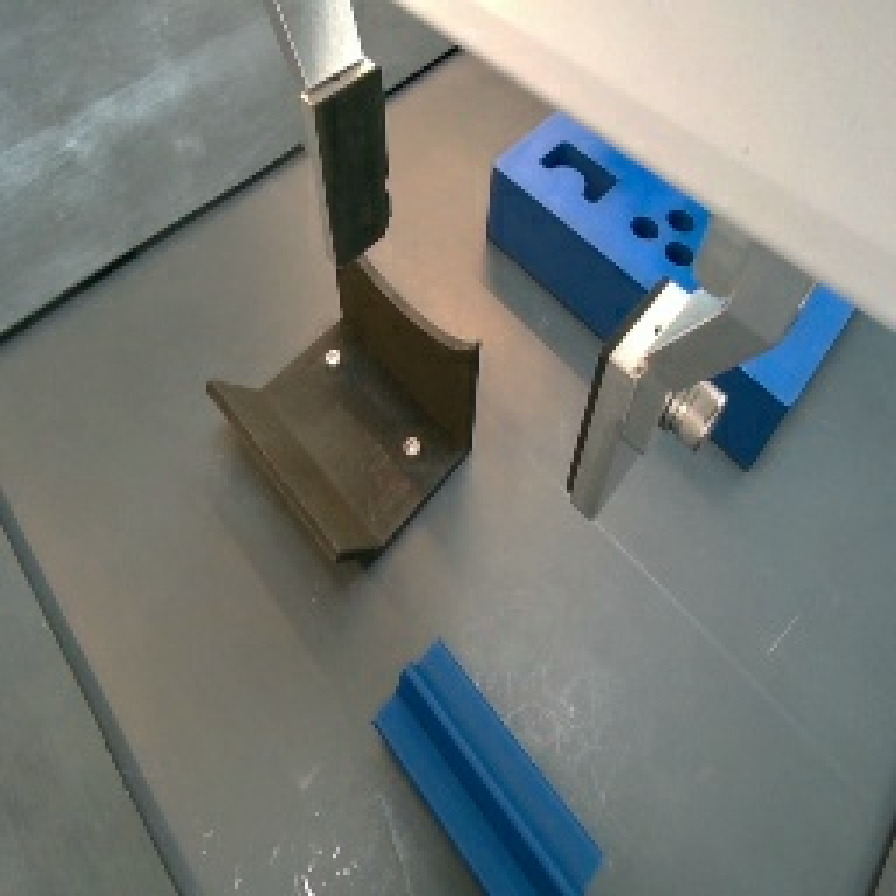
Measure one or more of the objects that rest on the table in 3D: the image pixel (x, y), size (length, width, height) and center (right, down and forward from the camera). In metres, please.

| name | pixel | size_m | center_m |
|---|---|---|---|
| black plastic bracket | [376, 414] | [0.118, 0.106, 0.061] | [-0.062, -0.018, 0.320] |

